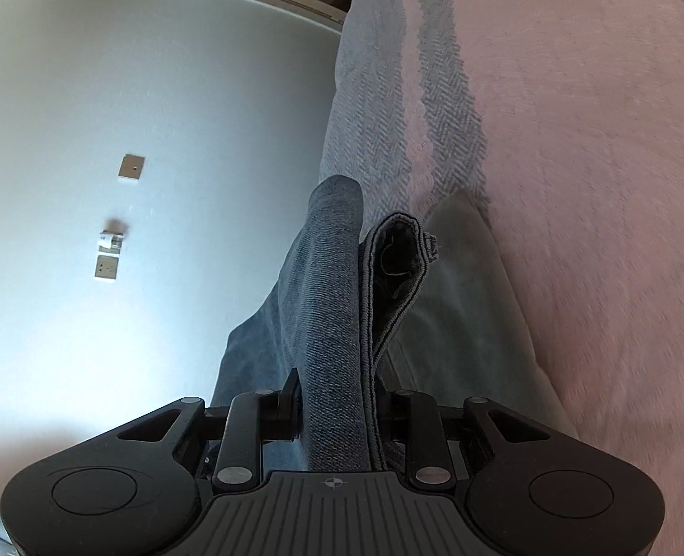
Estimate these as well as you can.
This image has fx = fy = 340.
<question>depth of the spot at (201, 104)</question>
<answer>The range from the camera to the spot at (201, 104) is 1.26 metres.</answer>
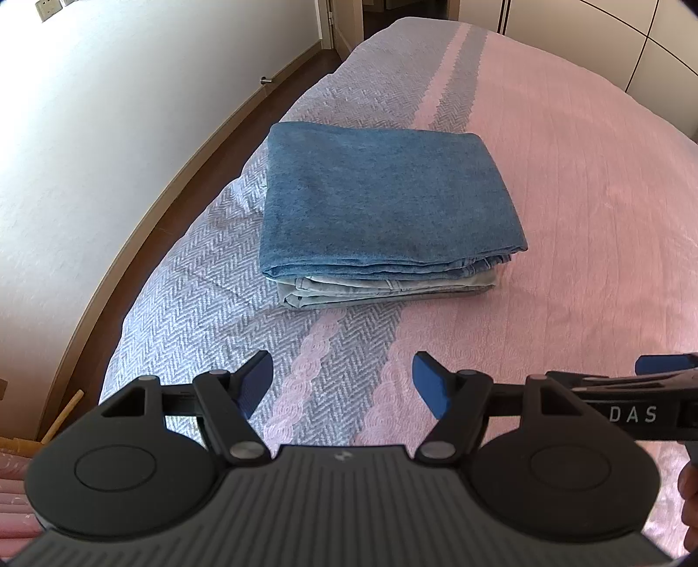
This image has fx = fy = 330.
<question>depth of the spot at (172, 506)</question>
<answer>The range from the camera to the spot at (172, 506) is 0.04 metres.</answer>
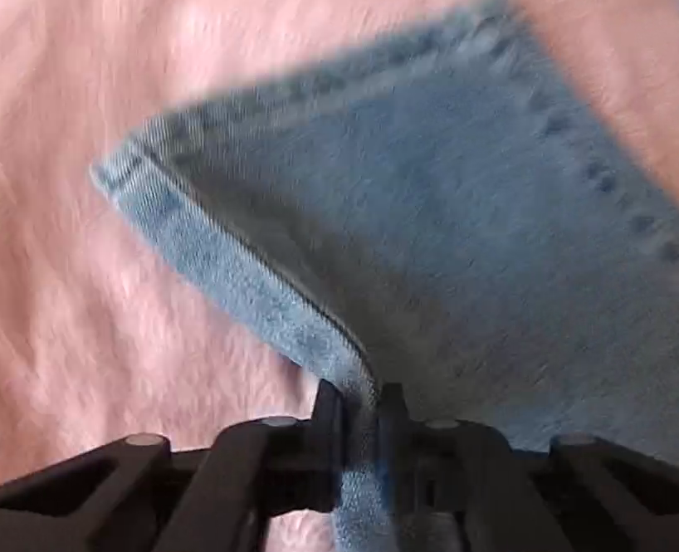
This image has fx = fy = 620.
<question>depth of the spot at (491, 377)</question>
<answer>The range from the camera to the spot at (491, 377) is 0.17 metres.</answer>
